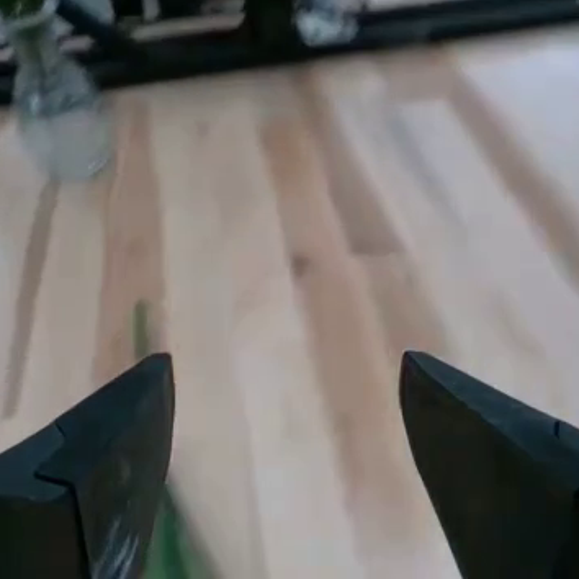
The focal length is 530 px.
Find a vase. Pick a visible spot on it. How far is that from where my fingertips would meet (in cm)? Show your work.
Where the fingertips would meet: at (290, 377), depth ≈ 10.9 cm
Vase: at (56, 102), depth ≈ 42.2 cm
Forward = object depth − fingertip depth = 42.2 − 10.9 = 31.3 cm
Right of the fingertips ≈ -15.8 cm
Down from the fingertips ≈ -16.8 cm
Distance = √(forward² + right² + down²) = √(31.3² + (-15.8)² + (-16.8)²) = 38.9 cm
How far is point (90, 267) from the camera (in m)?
0.386
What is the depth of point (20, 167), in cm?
48.0
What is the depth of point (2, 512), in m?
0.043
